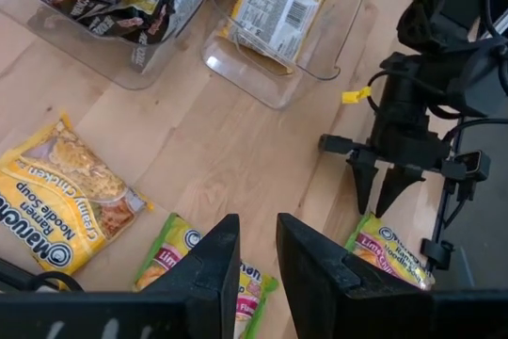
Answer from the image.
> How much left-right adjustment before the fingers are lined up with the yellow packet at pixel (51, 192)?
Left: 0.182 meters
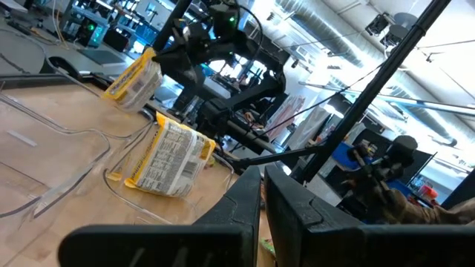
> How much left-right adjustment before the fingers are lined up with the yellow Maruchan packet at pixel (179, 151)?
Left: 0.105 meters
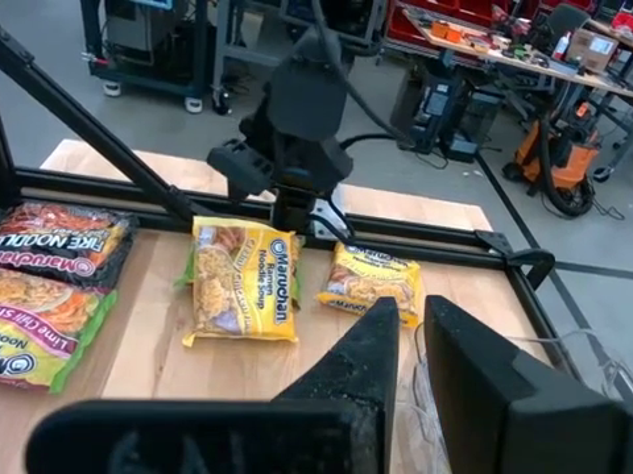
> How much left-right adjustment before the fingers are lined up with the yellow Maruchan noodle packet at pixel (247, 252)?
Left: 0.148 meters
